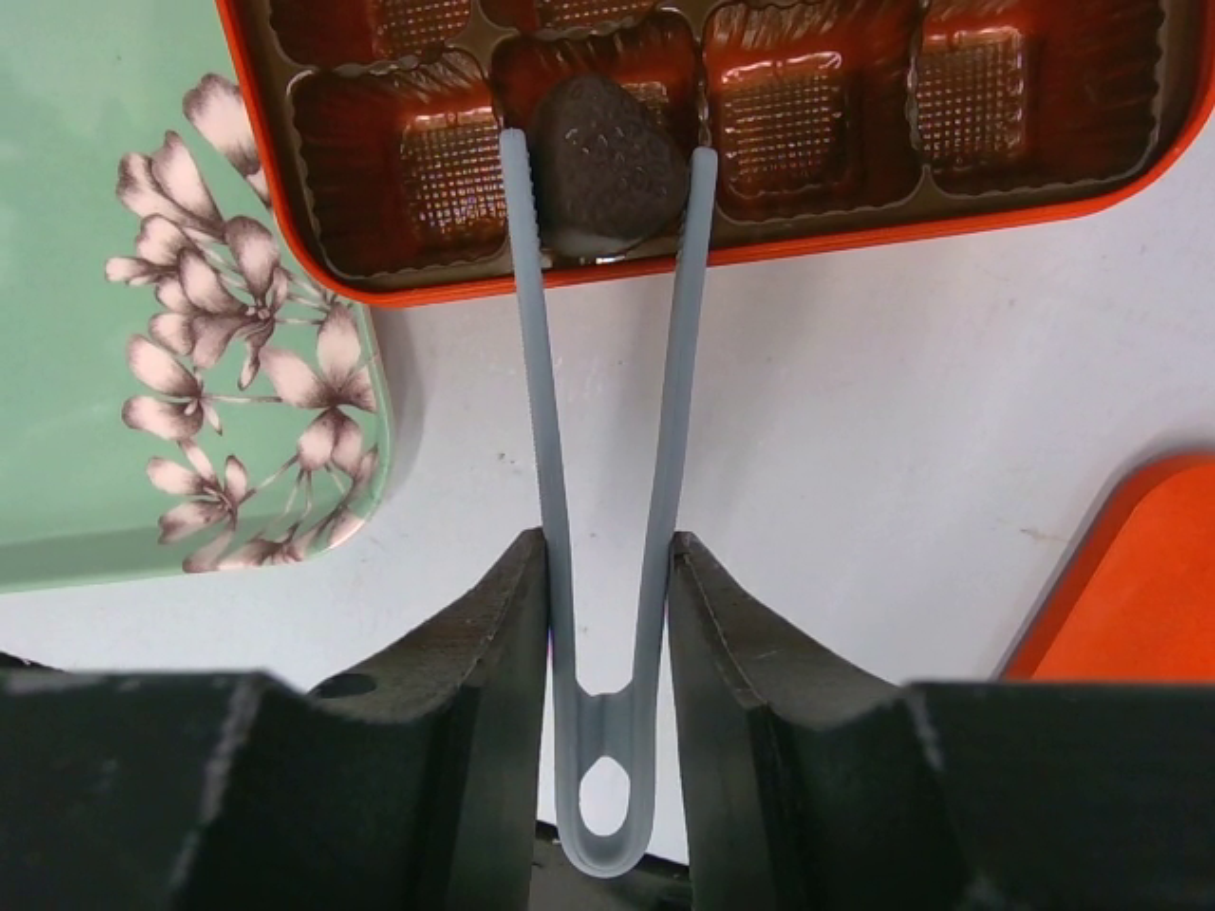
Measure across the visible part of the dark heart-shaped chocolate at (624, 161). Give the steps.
Actual size ≈ 2.6 cm
Opposite edges: (535, 173), (682, 154)
Size in pixels = √((682 - 535)² + (173 - 154)²) = 148 px
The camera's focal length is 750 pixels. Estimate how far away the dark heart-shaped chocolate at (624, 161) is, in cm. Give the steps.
Distance from the camera = focal length × actual size / size in pixels = 750 × 2.6 / 148 = 13.2 cm
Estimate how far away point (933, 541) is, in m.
0.225
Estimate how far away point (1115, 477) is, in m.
0.214
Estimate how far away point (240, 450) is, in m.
0.232
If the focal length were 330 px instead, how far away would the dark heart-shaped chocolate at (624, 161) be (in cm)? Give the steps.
Distance from the camera = focal length × actual size / size in pixels = 330 × 2.6 / 148 = 5.8 cm
